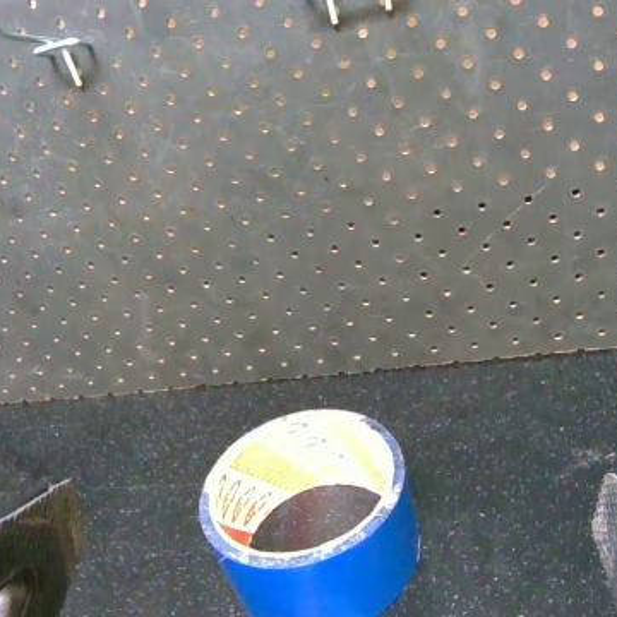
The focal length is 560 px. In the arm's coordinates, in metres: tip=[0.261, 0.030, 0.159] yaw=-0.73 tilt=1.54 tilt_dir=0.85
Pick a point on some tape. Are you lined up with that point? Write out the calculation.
Tape: at (312, 563)
Where the gripper would land if lowered vertically: below the image
Offset right in the image ≈ -0.034 m
Offset up in the image ≈ 0.065 m
Image right, in the arm's axes = (cos(yaw), sin(yaw)) = (cos(-0.73), sin(-0.73)) = (0.745, -0.667)
Image up, in the arm's axes = (-sin(yaw), cos(yaw)) = (0.667, 0.745)
Move = offset right · image right + offset up · image up = -0.034 · (0.745, -0.667) + 0.065 · (0.667, 0.745) = (0.018, 0.071) m
Target = tip + move = (0.261, 0.030) + (0.018, 0.071) = (0.279, 0.101) m
Distance to move = √(0.018² + 0.071²) = 0.073 m
Lined up (within 0.02 m)? 0.073 ≥ 0.02, so no
